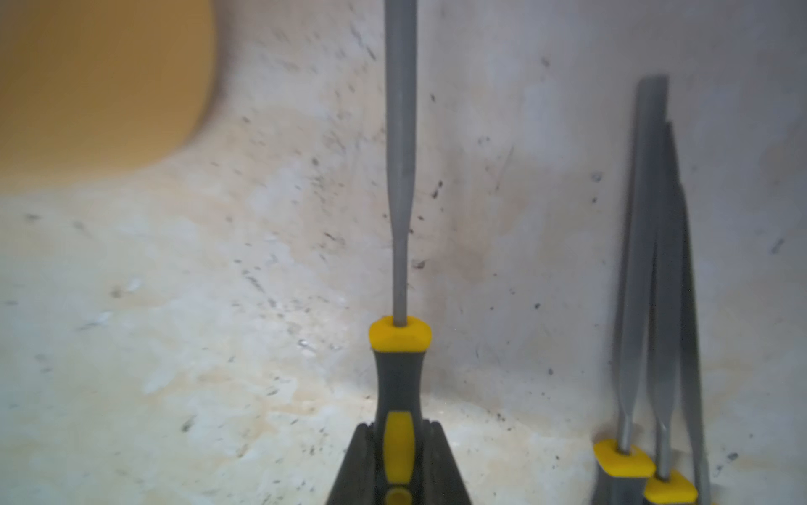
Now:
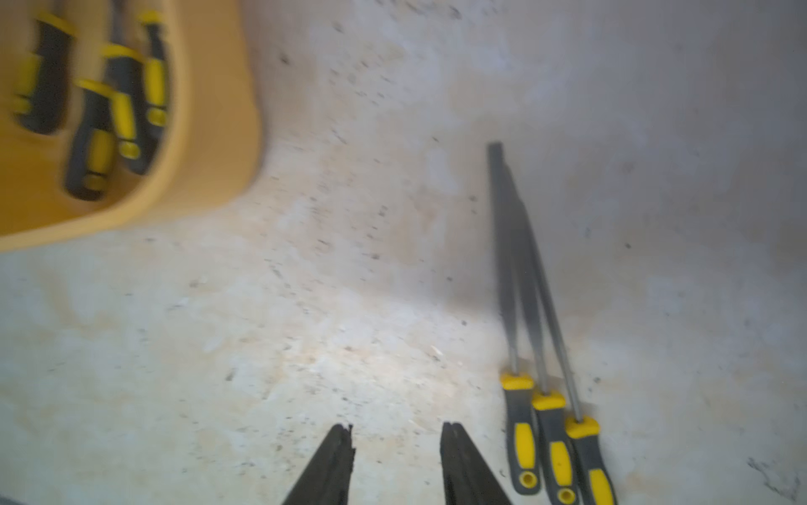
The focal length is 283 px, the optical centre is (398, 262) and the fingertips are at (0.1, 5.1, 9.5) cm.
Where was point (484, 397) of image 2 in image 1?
[564, 470]
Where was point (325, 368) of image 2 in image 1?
[332, 421]
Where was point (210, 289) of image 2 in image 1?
[145, 302]
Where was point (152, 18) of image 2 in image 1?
out of view
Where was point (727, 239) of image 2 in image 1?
out of view
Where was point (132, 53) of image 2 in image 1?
out of view
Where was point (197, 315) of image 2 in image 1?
[127, 339]
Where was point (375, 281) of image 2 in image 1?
[416, 303]
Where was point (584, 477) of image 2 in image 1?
out of view
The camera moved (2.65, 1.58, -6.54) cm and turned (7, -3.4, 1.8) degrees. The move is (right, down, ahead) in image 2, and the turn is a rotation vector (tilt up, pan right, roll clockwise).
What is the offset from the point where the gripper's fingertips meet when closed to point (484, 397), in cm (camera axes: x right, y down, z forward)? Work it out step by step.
Match in image 1: (564, 470)
Lens distortion: small
With the camera's turn undone = (564, 470) rotated by (-7, 3.4, -1.8) degrees = (616, 533)
Shift in y = 533 - 397 = 136 px
Pixels from centre = 533 - 262 = 271 px
Depth = (focal length · move down - pixels from centre · move ahead) / shift = (283 · 1.58 - 271 · (-6.54)) / 136 = (447.14 - (-1772.34)) / 136 = 2219.48 / 136 = 16.3 cm
Right of the camera ≈ 5.0 cm
Down from the camera ≈ 7.2 cm
Offset = (right, down, depth) - fingertips = (5.0, 7.2, 16.3) - (0.1, 5.1, 9.5) = (4.9, 2.1, 6.8) cm
If I closed now, would that point be between the fingertips? no
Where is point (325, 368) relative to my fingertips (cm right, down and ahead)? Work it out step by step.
Match in image 1: (332, 421)
Lens distortion: small
With the camera's turn undone = (332, 421) rotated by (-7, 3.4, -1.8) degrees = (351, 470)
Shift in y = 470 - 368 = 102 px
Pixels from centre = 470 - 262 = 208 px
Depth = (focal length · move down - pixels from centre · move ahead) / shift = (283 · 1.58 - 208 · (-6.54)) / 102 = (447.14 - (-1360.32)) / 102 = 1807.46 / 102 = 17.7 cm
Right of the camera ≈ -4.5 cm
Down from the camera ≈ 6.1 cm
Offset = (right, down, depth) - fingertips = (-4.5, 6.1, 17.7) - (0.1, 5.1, 9.5) = (-4.6, 1.0, 8.2) cm
If I closed now, would that point be between the fingertips? no
